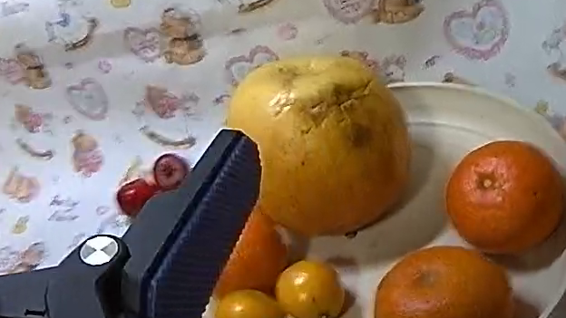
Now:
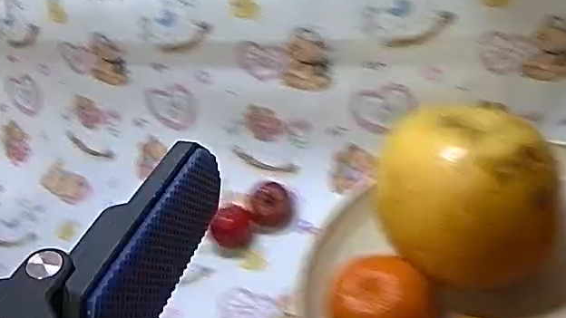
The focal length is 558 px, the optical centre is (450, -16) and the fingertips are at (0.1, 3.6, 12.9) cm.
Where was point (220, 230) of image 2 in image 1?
[125, 202]
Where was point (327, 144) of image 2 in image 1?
[215, 112]
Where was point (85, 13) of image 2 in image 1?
[5, 28]
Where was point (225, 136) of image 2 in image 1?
[135, 119]
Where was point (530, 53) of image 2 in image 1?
out of view
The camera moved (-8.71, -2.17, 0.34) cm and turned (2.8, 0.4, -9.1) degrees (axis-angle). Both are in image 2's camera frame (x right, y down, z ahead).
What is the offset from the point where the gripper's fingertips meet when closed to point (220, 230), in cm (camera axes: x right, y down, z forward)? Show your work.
Same point in image 1: (125, 202)
Lens distortion: too large to triangulate
Depth by eye ≈ 25.8 cm
Right of the camera ≈ -12.2 cm
Down from the camera ≈ 13.1 cm
Offset = (right, down, depth) - fingertips = (-12.2, 13.1, 25.8) - (0.1, 3.6, 12.9) = (-12.3, 9.5, 12.9) cm
Would closing now pinch that exact spot? no
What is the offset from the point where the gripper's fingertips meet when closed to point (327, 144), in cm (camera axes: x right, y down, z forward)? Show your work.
Same point in image 1: (215, 112)
Lens distortion: too large to triangulate
Depth by eye ≈ 30.8 cm
Right of the camera ≈ -7.1 cm
Down from the camera ≈ 9.3 cm
Offset = (right, down, depth) - fingertips = (-7.1, 9.3, 30.8) - (0.1, 3.6, 12.9) = (-7.2, 5.7, 17.9) cm
Would closing now pinch that exact spot? no
